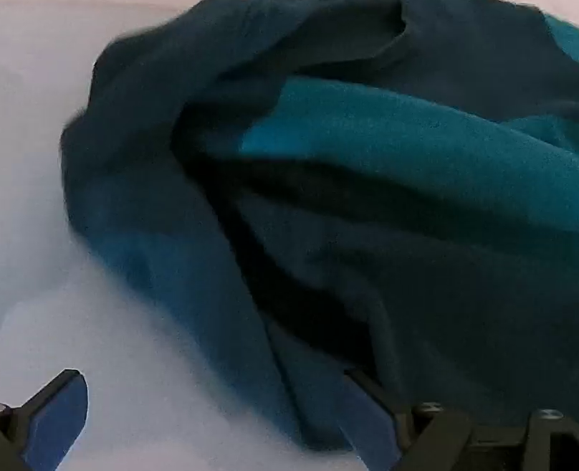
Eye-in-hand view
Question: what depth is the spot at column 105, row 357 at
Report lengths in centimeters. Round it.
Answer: About 18 cm.

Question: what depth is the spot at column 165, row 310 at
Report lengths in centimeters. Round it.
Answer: About 19 cm.

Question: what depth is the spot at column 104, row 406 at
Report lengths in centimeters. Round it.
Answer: About 17 cm.

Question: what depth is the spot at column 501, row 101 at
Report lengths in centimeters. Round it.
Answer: About 31 cm.

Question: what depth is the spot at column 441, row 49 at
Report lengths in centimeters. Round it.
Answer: About 31 cm.

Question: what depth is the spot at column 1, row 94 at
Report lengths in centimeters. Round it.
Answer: About 22 cm.

